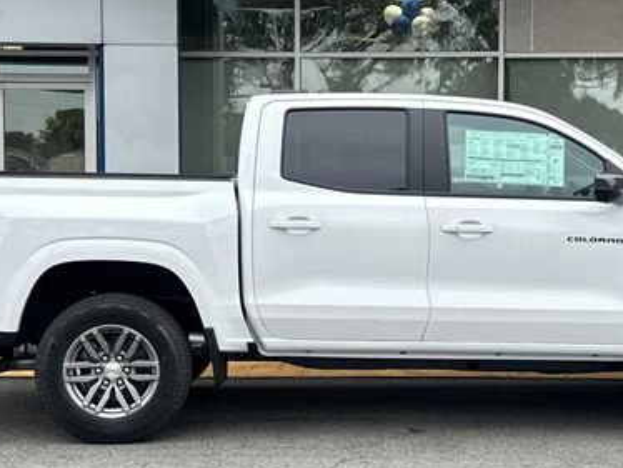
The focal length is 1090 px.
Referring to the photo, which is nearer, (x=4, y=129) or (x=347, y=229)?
(x=347, y=229)

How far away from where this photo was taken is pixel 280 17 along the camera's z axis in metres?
12.7

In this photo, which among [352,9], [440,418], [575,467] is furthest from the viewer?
[352,9]

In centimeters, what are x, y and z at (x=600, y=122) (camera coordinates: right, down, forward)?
(324, -126, 1206)

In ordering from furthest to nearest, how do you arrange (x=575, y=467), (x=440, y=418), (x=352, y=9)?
(x=352, y=9) → (x=440, y=418) → (x=575, y=467)

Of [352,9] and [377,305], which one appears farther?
[352,9]

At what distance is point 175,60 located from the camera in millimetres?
11822

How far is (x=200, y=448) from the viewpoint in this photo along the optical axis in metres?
6.35

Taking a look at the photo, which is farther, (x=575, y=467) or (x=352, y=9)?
(x=352, y=9)

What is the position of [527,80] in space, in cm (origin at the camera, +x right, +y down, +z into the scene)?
(244, -174, 1226)

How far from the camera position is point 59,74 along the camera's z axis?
12.7 meters

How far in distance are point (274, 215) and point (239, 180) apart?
12.5 inches

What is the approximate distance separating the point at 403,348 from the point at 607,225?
4.55ft

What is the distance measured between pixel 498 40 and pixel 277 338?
6.92 meters

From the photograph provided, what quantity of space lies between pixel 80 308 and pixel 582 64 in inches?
297

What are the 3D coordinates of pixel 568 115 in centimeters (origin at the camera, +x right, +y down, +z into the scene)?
(290, -134, 1216)

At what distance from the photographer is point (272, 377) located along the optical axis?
8.64 m

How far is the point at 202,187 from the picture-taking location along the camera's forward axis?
6.44 meters

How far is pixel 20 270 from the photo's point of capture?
635 cm

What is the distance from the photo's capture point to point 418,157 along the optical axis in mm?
6453

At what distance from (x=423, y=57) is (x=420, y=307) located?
6.71 m

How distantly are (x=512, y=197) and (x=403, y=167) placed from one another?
0.66 meters

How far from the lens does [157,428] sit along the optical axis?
6.41m
